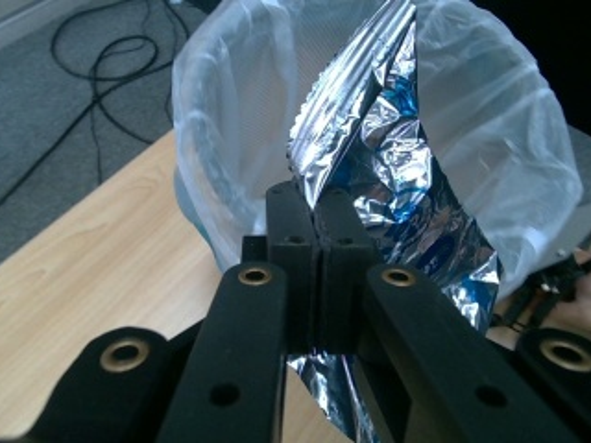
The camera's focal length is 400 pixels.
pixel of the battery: not in frame
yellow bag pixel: not in this picture
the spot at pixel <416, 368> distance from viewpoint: 5.9 centimeters
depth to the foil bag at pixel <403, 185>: 13.0 centimeters
